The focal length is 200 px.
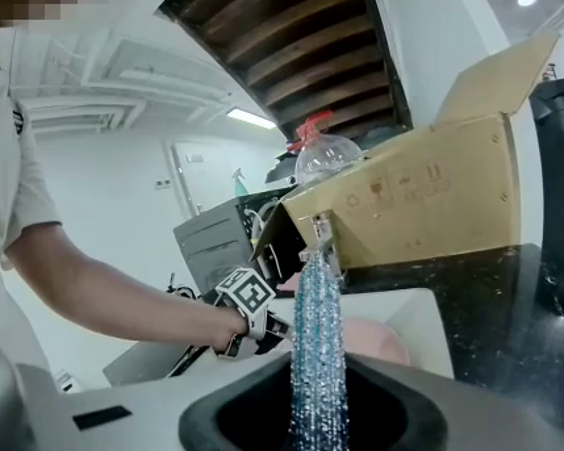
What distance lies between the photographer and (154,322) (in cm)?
25.0

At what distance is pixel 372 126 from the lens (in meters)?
2.043

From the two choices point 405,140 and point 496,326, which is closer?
point 496,326

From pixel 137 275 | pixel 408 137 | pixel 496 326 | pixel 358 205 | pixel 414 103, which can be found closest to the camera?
pixel 496 326

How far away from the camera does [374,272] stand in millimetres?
431

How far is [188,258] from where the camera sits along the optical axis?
3.466ft

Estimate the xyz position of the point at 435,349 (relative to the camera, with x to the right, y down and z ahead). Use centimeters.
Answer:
(19.4, 15.6, 17.5)

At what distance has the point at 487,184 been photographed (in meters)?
0.271

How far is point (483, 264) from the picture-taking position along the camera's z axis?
0.889ft

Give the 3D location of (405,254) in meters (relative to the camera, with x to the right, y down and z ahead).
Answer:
(0.294, 0.063, 0.413)

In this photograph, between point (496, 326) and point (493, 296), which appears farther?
point (493, 296)

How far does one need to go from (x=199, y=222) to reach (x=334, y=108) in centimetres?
185.7

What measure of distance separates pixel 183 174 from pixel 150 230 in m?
0.871

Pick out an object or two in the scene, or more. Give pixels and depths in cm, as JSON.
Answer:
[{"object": "scrubber", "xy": [320, 360], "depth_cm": 6.7}]

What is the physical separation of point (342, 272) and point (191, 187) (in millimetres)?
2641

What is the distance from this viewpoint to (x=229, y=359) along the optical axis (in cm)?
29.9

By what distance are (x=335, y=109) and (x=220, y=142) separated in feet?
6.416

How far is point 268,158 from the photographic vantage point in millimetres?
4154
